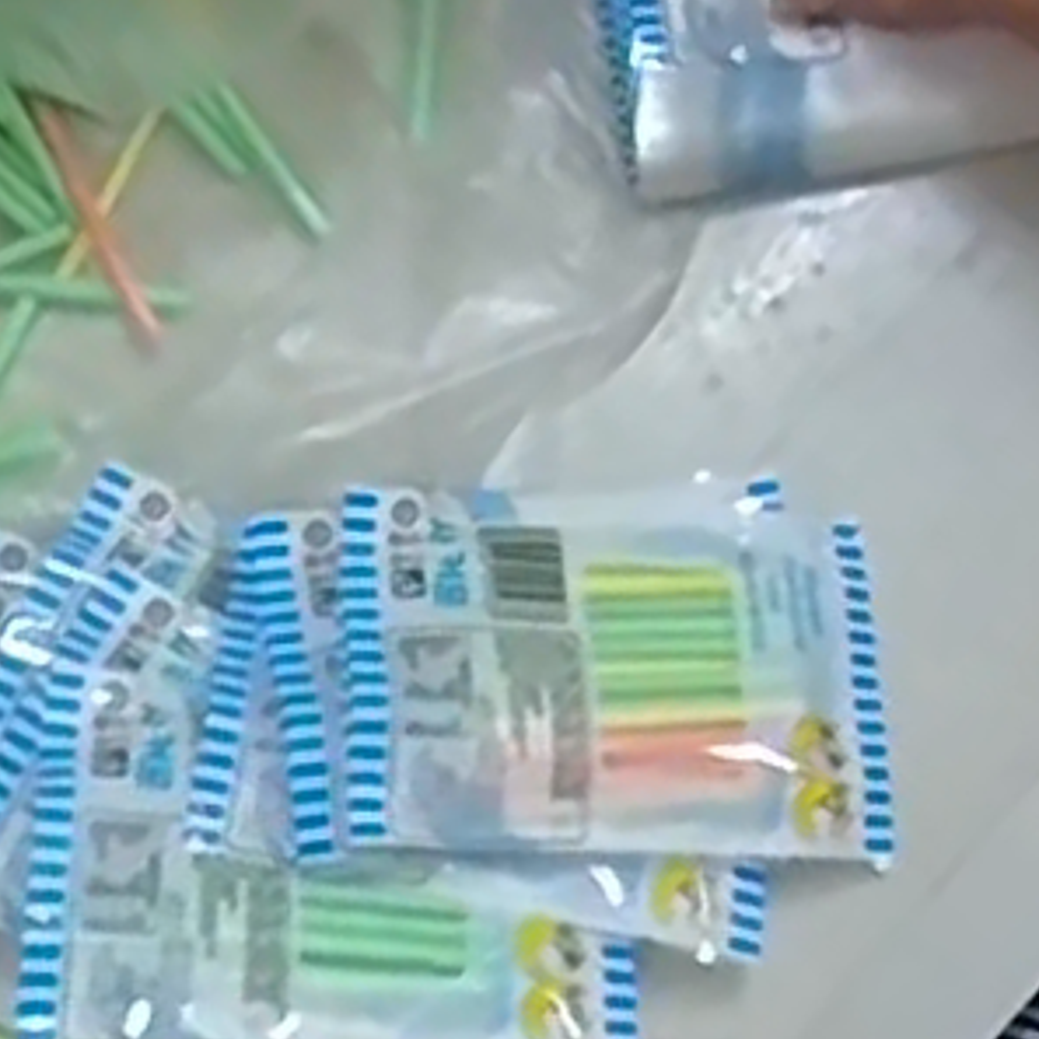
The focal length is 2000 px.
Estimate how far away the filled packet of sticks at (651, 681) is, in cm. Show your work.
Edge pixels: (341, 684), (885, 688)
Actual size ~ 9.9 cm
Size in the image = sqrt((885 - 341)**2 + (688 - 684)**2) = 544 px
Depth = focal length * actual size / size in the image = 2000 * 9.9 / 544 = 36.4 cm
